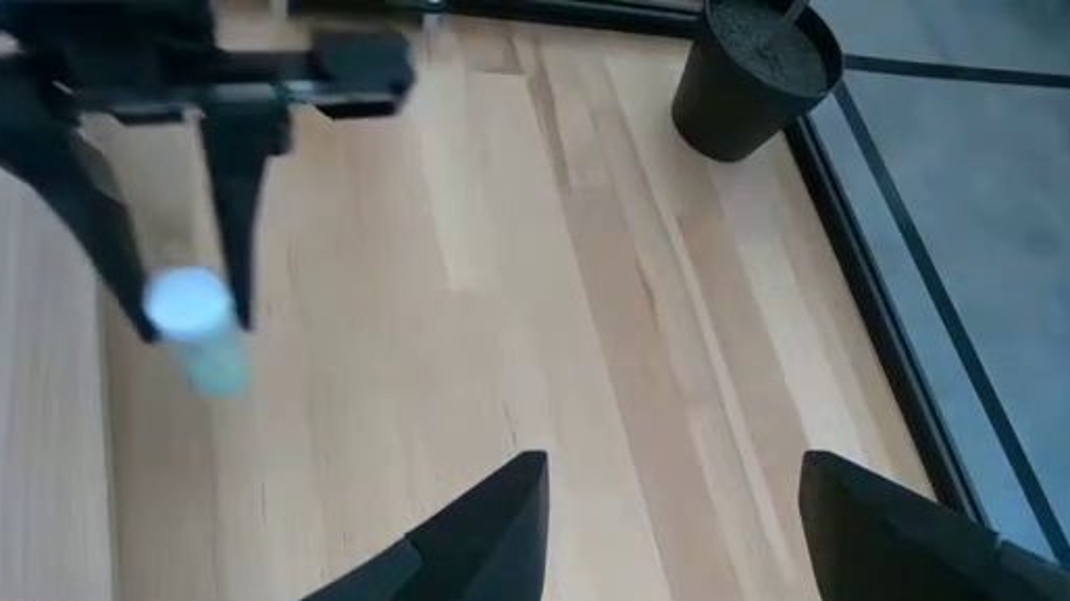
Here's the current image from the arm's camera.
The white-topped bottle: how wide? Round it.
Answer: 0.03 metres.
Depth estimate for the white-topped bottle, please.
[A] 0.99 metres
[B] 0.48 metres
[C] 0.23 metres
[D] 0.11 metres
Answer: C
